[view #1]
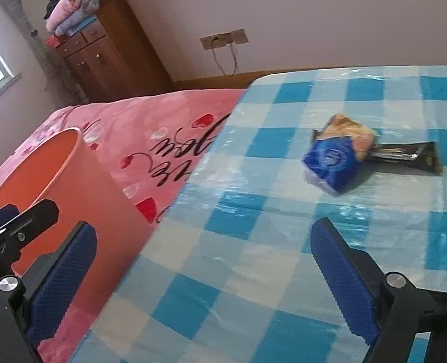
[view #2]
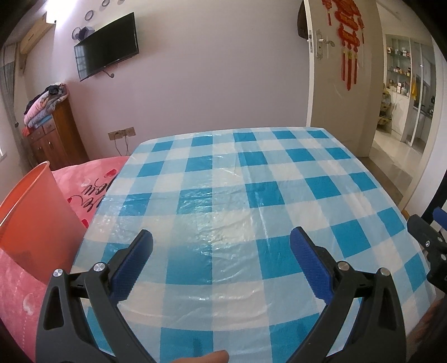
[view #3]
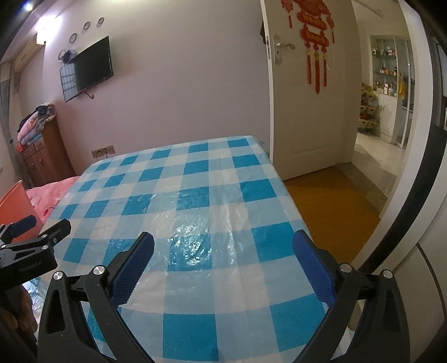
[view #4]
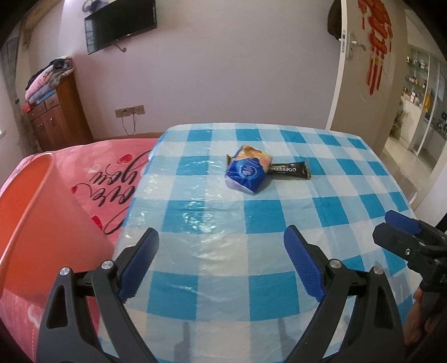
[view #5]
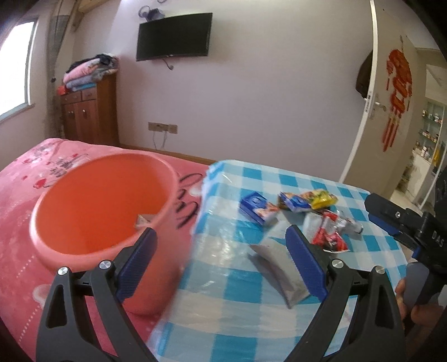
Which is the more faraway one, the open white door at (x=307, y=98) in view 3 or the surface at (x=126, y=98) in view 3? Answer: surface at (x=126, y=98) in view 3
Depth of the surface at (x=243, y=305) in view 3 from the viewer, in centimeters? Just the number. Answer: 14.5
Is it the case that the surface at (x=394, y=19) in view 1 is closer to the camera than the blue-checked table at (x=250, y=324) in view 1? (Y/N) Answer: N.
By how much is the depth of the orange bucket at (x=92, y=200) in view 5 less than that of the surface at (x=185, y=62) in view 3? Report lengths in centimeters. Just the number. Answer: 85.9
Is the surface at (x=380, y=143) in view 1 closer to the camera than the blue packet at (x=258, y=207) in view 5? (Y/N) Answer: Y.
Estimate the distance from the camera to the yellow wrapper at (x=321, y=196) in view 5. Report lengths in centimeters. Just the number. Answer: 35.3
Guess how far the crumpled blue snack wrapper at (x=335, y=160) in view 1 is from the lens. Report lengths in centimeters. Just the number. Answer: 26.7
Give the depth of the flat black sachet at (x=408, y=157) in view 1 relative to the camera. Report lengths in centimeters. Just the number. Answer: 23.7
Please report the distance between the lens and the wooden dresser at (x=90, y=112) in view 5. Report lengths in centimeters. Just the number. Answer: 132.7
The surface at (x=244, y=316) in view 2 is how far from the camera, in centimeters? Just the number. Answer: 13.7
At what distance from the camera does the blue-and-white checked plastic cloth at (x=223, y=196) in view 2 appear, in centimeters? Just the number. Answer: 28.1
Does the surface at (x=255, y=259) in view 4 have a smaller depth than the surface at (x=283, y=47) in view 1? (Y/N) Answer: Y.
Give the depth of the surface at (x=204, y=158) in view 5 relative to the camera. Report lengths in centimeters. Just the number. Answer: 170.5
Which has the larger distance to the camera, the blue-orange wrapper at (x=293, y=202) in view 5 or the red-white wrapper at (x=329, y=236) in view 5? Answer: blue-orange wrapper
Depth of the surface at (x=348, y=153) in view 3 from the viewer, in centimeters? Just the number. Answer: 144.6
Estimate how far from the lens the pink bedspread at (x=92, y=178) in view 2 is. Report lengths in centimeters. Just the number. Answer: 56.2
